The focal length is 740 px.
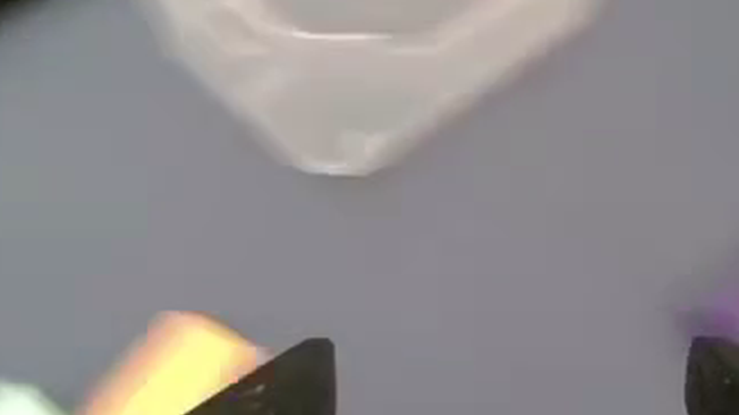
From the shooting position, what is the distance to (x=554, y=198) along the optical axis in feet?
0.983

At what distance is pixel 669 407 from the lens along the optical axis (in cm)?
24.7

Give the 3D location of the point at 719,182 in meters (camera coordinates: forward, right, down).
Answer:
(0.305, 0.152, -0.011)

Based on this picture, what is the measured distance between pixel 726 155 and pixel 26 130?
0.978 feet

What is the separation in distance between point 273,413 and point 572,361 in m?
0.200

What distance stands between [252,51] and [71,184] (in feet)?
0.312

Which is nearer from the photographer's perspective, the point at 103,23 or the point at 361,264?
the point at 361,264

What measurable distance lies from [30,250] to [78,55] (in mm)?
101

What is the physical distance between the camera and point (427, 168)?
1.010 ft

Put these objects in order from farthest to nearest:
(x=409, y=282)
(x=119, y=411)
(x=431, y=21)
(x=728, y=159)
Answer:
(x=431, y=21), (x=728, y=159), (x=409, y=282), (x=119, y=411)

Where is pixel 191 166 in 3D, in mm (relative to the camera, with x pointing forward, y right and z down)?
(308, -71, -16)

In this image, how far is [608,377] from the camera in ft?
0.833

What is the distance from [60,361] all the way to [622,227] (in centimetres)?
21.5

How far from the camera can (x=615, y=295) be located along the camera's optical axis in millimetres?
273

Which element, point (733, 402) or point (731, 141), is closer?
point (733, 402)

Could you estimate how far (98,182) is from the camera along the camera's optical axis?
0.303 metres

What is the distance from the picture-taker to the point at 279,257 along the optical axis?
283 millimetres

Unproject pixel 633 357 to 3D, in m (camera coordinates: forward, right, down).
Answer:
(0.259, 0.097, 0.055)

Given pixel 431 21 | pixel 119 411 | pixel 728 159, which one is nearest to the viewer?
pixel 119 411

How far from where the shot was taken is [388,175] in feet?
1.002

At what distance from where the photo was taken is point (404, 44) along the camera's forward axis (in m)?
0.253

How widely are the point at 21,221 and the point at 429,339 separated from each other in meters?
0.161

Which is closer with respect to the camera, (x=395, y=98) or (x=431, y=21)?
(x=395, y=98)
